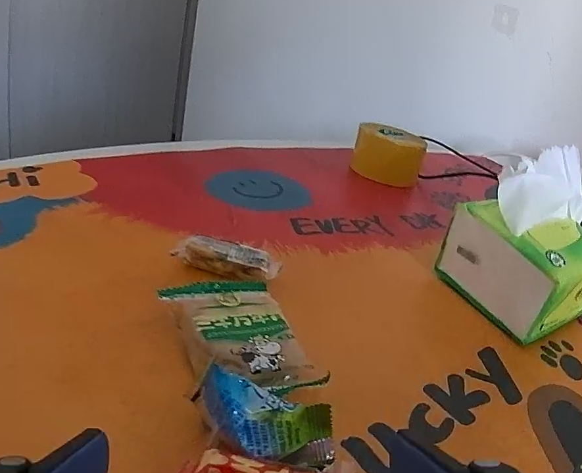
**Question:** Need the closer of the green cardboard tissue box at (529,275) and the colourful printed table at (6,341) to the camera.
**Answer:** The colourful printed table

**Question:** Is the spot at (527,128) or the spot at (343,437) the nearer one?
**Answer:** The spot at (343,437)

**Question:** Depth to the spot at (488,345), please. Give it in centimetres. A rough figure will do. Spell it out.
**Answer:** Twenty-nine centimetres

